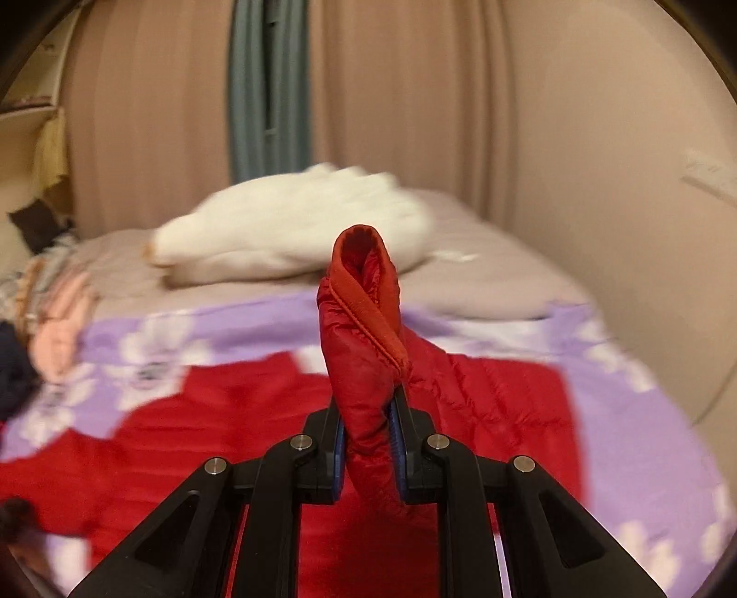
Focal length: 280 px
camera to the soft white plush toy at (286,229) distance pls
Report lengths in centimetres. Around 44.5 cm
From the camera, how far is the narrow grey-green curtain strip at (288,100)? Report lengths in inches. Around 32.3 in
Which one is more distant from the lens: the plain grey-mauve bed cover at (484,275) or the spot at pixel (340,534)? The plain grey-mauve bed cover at (484,275)
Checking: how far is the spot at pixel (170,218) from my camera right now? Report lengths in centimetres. Around 98.4 cm
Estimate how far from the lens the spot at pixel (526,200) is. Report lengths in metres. Around 1.082 m
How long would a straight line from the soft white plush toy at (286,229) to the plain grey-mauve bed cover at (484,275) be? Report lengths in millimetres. Around 370 mm
